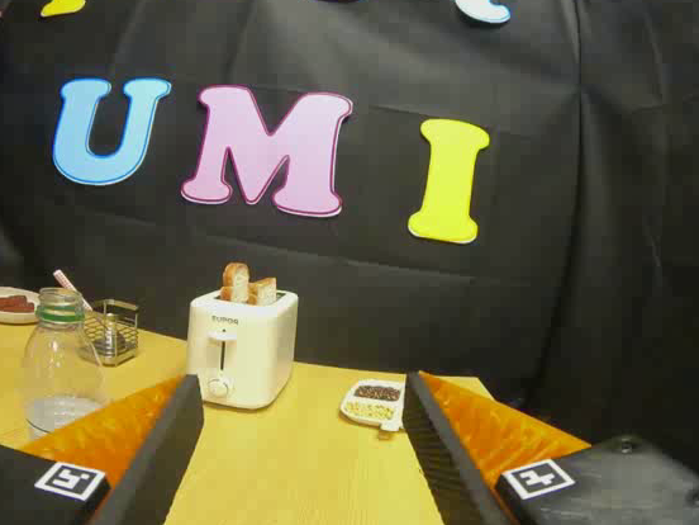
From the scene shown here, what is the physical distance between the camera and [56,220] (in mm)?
833

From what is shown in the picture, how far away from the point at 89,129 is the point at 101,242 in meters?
0.327

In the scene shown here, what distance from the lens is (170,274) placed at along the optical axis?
2.763 feet

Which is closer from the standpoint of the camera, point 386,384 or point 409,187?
point 386,384

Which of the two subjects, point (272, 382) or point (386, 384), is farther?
point (386, 384)

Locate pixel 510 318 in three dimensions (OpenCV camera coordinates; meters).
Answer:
(0.359, 0.151, 0.871)

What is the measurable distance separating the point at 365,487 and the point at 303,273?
1.804 ft

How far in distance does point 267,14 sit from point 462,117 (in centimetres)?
54.9

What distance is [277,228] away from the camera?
840mm

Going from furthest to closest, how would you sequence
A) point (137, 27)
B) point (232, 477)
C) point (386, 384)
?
point (137, 27)
point (386, 384)
point (232, 477)

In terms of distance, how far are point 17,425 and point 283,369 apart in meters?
0.384

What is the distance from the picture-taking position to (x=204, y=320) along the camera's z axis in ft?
1.636

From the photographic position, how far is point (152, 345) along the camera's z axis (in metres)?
0.673

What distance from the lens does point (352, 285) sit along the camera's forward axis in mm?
849

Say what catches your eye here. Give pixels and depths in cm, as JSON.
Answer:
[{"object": "desk", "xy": [272, 512], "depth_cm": 30.1}]

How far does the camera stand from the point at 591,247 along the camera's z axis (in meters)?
0.817

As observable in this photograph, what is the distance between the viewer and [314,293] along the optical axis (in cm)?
84.8

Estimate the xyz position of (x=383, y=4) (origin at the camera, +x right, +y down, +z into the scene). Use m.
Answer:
(0.101, -0.712, 0.826)
